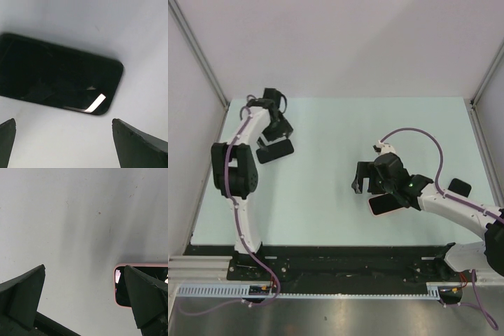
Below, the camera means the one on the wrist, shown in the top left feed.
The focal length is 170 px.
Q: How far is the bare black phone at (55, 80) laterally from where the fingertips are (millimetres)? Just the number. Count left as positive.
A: +10
